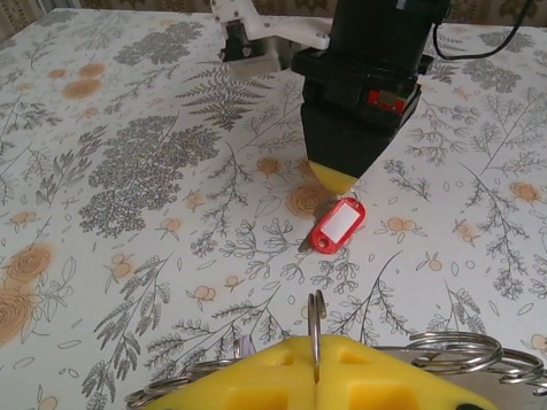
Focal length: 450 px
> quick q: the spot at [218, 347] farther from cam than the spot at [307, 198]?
no
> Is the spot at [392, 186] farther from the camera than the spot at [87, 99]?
no
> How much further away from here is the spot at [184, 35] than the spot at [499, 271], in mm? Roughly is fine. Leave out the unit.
297
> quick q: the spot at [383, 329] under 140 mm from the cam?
no
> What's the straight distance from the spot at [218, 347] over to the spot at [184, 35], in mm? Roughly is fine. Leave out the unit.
442
